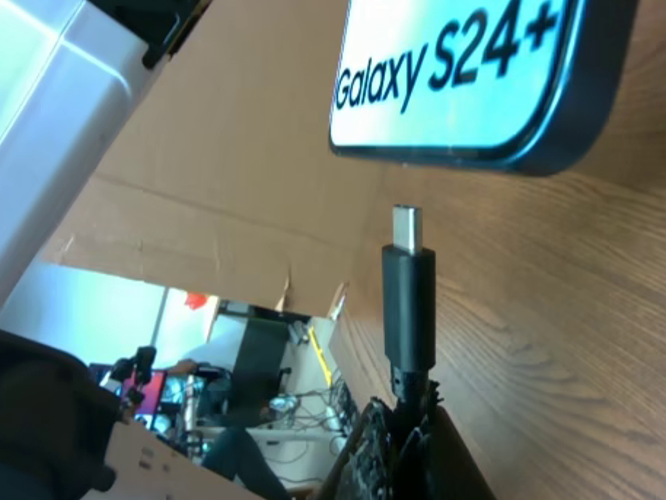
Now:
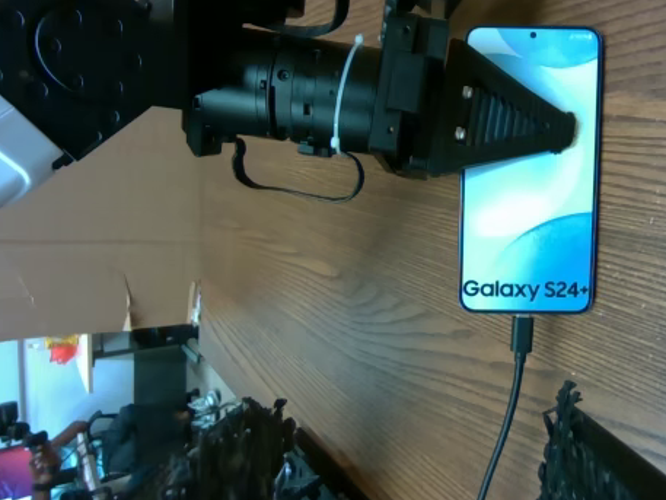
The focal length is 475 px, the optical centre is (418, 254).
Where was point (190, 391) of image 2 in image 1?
[283, 368]
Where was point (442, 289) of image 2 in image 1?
[629, 383]
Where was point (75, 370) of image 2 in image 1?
[200, 319]
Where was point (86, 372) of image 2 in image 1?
[209, 324]
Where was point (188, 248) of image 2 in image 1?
[348, 252]
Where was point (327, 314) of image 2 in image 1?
[480, 361]
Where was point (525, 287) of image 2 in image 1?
moved
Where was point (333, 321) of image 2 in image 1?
[485, 370]
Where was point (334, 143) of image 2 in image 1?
moved
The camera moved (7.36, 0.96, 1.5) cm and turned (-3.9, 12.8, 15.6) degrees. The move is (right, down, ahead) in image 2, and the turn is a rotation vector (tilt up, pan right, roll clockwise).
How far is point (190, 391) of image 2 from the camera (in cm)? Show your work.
Same point in image 1: (283, 368)
Lens distortion: small
With the camera's turn undone = (283, 368) rotated by (3.9, -12.8, -15.6) degrees = (199, 392)
Parallax in x = 199 - 190 = 9 px, too small to triangulate
Depth ≈ 347.6 cm
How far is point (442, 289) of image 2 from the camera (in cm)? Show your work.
Same point in image 1: (629, 383)
Lens distortion: small
With the camera's turn undone = (629, 383) rotated by (3.9, -12.8, -15.6) degrees = (531, 299)
Parallax in x = 531 - 442 = 89 px
Pixels from centre = 531 - 418 = 113 px
Depth = (focal length · move right - pixels from centre · move ahead) / parallax = (475 · 7.36 - 113 · 1.5) / 89 = (3496 - 169.5) / 89 = 3326.5 / 89 = 37.4 cm
